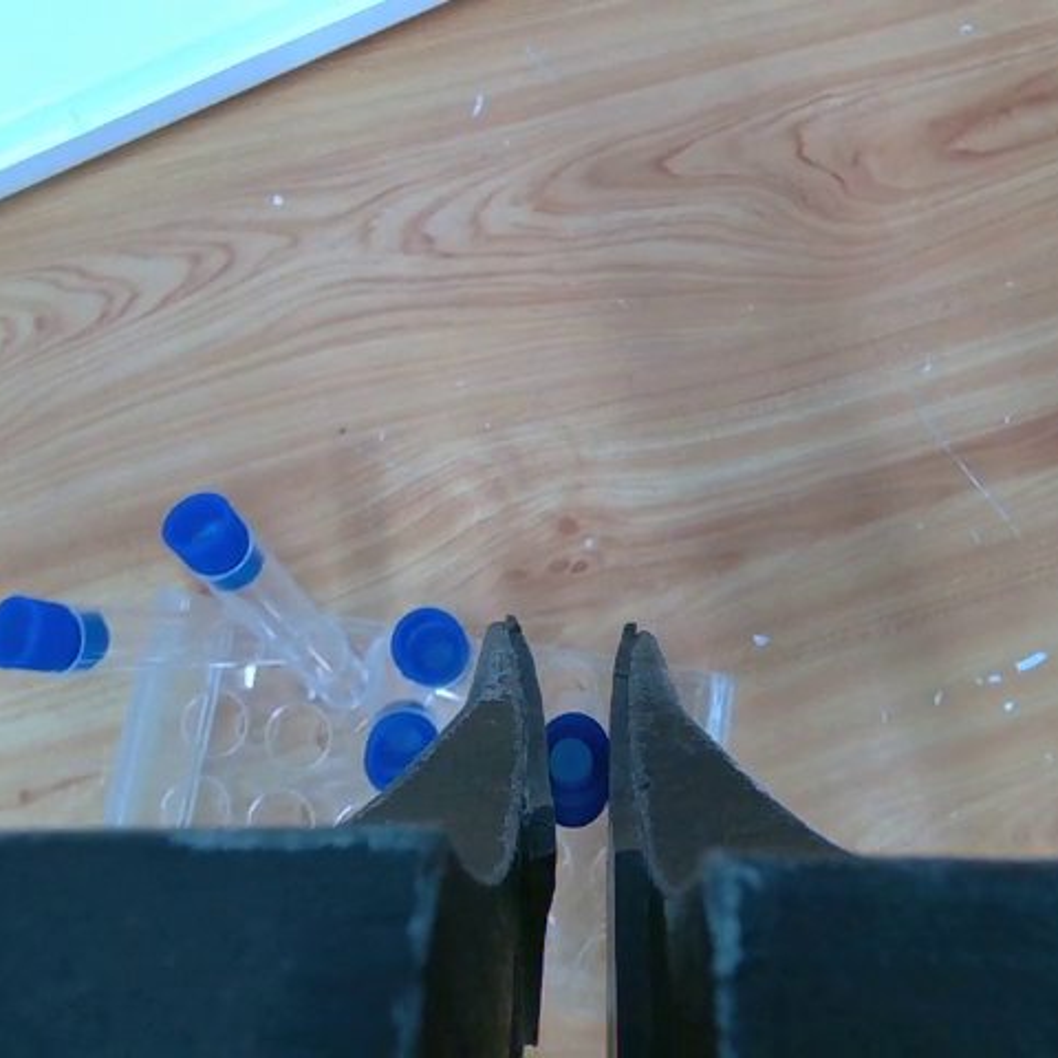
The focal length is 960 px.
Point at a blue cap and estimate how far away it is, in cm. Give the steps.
Pixel: (426, 633)
Endpoints: (430, 607), (430, 686)
Apparent size = 686 - 607 = 79 px
True size ≈ 1.4 cm
Distance from the camera = focal length × true size / apparent size = 960 × 1.4 / 79 = 17.0 cm
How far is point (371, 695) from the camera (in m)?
0.244
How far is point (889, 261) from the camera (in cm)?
26.8
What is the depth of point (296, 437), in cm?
25.8
